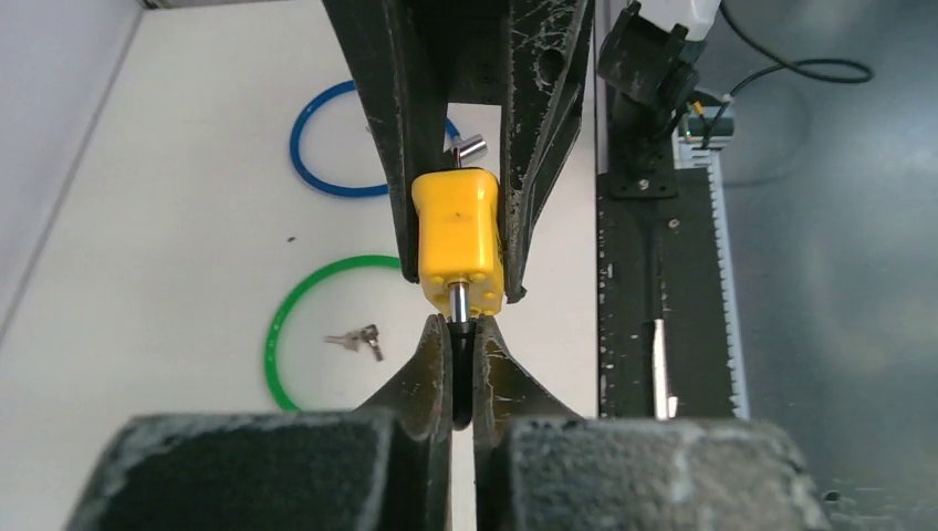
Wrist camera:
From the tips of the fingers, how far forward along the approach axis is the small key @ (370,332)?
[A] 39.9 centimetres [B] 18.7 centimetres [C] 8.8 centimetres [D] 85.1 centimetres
B
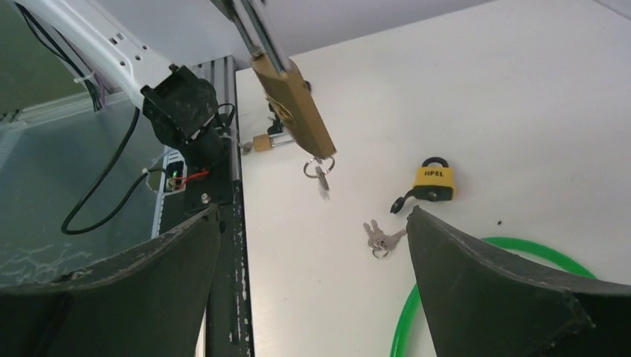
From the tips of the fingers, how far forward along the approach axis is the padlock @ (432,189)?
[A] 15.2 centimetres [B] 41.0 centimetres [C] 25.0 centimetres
A
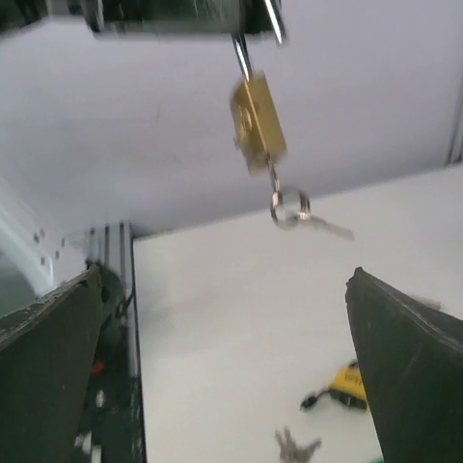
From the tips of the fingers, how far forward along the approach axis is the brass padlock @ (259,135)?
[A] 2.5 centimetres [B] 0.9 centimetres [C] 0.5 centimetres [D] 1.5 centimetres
A
